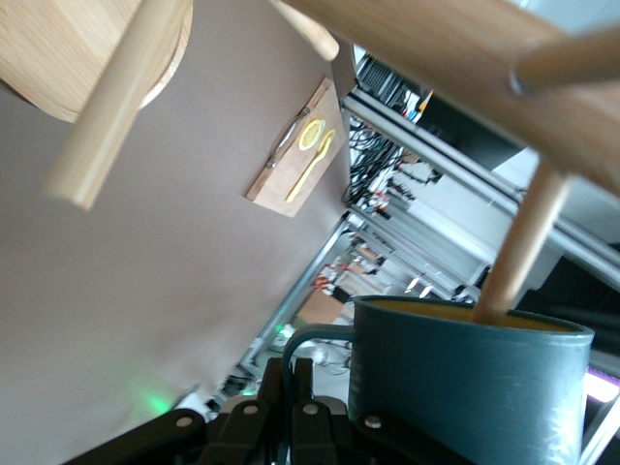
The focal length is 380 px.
[request] Find the distance between pixel 108,302 and the camera. I need it in centimeters. No need to be exact. Don't use digits.
[reply] Forty-five centimetres.
[request] From where the camera sits, does pixel 241,195 lie nearer than pixel 361,173? (yes/no)
[reply] Yes.
[request] Report the depth value at pixel 76,394. I need it in centimeters. No need to be exact. Don't use digits.
[reply] Fifty-two centimetres.
[request] Of pixel 61,47 and pixel 80,178, which sits deeper in the scene?
[reply] Pixel 61,47.
[request] Give me the depth of pixel 17,257. I need it in centimeters. No need to be exact. Don't use digits.
[reply] Twenty-nine centimetres.
[request] What's the spatial distance between pixel 361,173 and pixel 61,47 (centimeters)? No need to be exact. Don't use digits.
[reply] One hundred forty-one centimetres.
